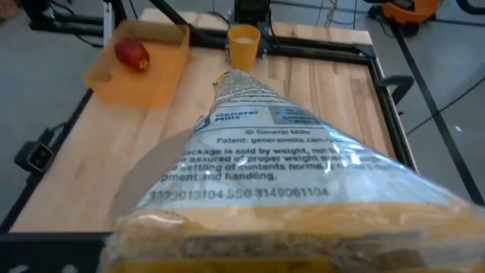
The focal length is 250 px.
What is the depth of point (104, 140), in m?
0.528
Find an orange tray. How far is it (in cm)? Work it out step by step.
Location: (151, 80)
Endpoints: (98, 58), (184, 69)
Apparent size = √((184 − 98)² + (69 − 58)²) = 87 px
Real size ≈ 20.6 cm
Distance from the camera = focal length × real size / apparent size = 250 × 20.6 / 87 = 59.2 cm
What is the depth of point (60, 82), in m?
1.770
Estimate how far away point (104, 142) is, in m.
0.524
